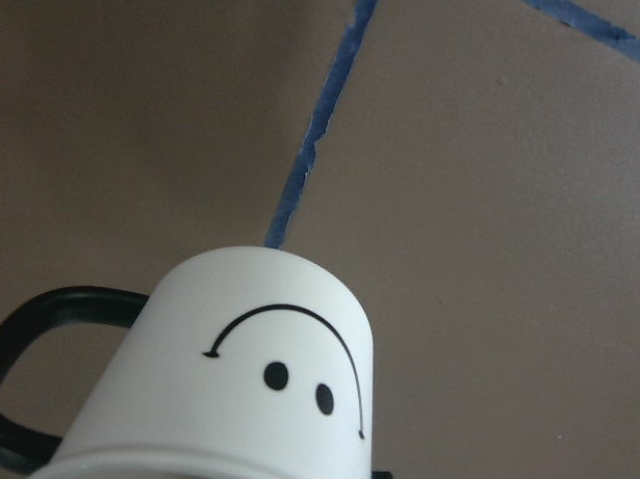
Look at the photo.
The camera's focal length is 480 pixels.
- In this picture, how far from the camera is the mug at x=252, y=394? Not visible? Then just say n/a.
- Close to 9.3 centimeters.
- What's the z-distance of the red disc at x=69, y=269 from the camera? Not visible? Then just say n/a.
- n/a
